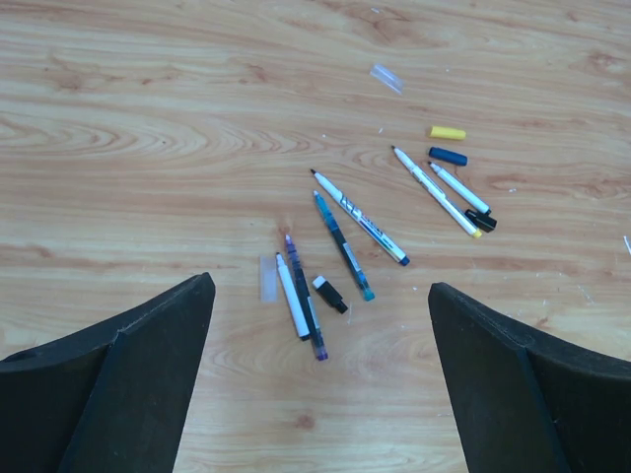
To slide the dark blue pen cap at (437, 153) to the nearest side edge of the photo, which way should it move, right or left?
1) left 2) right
2
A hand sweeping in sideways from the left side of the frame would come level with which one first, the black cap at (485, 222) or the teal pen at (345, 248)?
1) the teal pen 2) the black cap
1
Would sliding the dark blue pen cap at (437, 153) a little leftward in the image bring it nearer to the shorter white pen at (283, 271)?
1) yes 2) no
1
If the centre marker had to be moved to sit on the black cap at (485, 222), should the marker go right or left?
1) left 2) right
2
